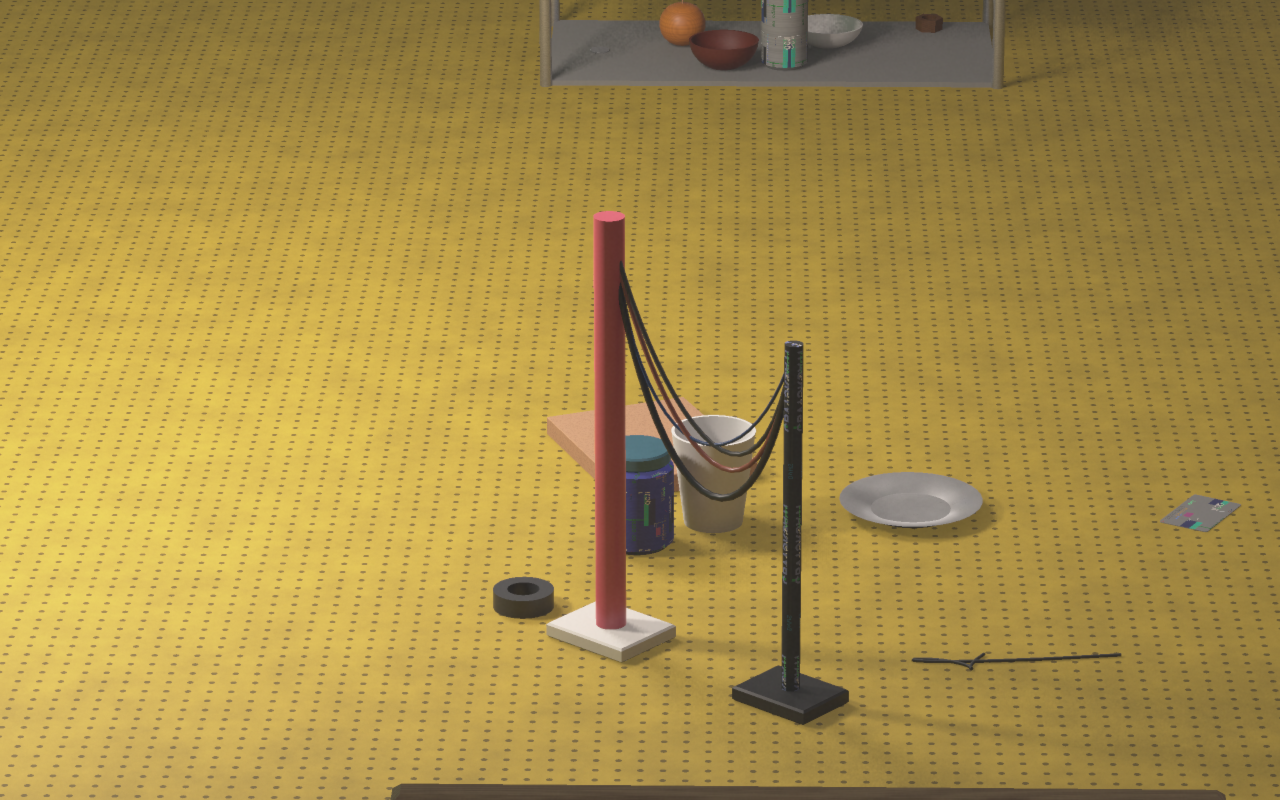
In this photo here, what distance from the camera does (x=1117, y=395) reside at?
17.301ft

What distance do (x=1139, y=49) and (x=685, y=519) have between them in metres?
1.772

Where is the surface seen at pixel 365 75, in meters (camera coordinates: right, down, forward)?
(-0.364, -0.430, 6.373)

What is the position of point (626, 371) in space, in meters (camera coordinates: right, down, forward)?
(-0.015, -0.032, 5.346)

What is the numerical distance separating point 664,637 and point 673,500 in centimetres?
24.9

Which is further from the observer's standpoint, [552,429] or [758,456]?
[552,429]

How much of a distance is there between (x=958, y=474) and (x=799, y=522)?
632 millimetres

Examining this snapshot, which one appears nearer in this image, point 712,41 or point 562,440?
point 562,440

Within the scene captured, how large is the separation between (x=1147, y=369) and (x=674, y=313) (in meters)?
0.556

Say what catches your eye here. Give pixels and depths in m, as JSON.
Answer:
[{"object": "card", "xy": [1200, 513], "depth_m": 4.957}]

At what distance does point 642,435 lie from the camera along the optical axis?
4880 millimetres

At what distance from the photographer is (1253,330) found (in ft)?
17.923

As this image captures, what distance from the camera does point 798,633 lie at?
14.759ft

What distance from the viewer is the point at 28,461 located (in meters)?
5.100

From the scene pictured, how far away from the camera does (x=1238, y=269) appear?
565.5cm

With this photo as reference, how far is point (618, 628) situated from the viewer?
465.2cm

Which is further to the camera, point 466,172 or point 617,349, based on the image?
point 466,172

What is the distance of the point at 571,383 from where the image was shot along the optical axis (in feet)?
17.425
